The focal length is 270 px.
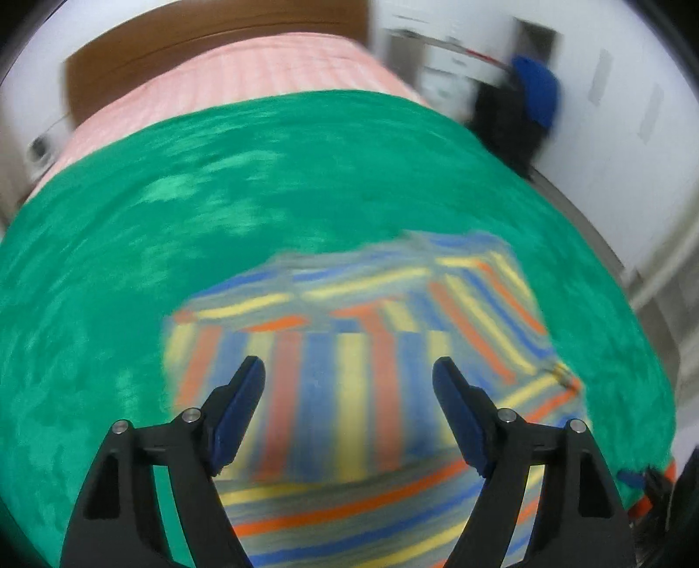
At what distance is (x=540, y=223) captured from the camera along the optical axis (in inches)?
14.50

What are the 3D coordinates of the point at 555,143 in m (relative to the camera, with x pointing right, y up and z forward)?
(1.651, 1.165, 1.412)

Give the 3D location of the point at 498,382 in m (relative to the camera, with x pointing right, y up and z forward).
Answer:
(0.143, -0.086, 0.216)

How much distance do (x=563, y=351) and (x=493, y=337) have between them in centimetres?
11.2

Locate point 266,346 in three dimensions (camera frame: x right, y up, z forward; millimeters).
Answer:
(-69, -48, 222)

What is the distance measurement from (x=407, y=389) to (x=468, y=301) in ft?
0.389

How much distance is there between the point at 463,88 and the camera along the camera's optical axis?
1.121 meters

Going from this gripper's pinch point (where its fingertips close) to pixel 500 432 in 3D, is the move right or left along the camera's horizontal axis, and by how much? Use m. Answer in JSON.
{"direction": "right", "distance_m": 0.047}

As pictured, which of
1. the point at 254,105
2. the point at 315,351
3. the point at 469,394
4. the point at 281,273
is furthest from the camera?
the point at 254,105

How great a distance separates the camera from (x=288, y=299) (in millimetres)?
249

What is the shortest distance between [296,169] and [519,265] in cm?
35.4

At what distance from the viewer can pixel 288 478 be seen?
0.161 metres

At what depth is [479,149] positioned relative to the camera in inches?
20.51

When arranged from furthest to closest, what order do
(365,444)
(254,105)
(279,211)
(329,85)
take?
(329,85), (254,105), (279,211), (365,444)

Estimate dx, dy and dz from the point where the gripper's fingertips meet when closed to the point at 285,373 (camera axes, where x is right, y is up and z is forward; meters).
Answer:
(-0.049, -0.032, 0.079)

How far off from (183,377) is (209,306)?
74 millimetres

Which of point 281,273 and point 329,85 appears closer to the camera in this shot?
point 281,273

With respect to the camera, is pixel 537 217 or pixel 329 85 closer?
pixel 537 217

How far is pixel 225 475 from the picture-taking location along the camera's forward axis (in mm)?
155

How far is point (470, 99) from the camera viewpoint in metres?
1.196

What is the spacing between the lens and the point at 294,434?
0.182 metres

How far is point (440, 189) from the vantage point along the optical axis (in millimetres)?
380

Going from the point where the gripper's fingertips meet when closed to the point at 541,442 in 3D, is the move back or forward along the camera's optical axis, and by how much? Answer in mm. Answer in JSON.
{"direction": "back", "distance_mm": 75}

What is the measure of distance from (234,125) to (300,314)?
0.520 m

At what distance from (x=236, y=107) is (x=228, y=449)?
79.5 cm

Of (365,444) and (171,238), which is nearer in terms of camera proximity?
(365,444)

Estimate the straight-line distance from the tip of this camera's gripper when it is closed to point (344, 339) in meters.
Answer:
0.102
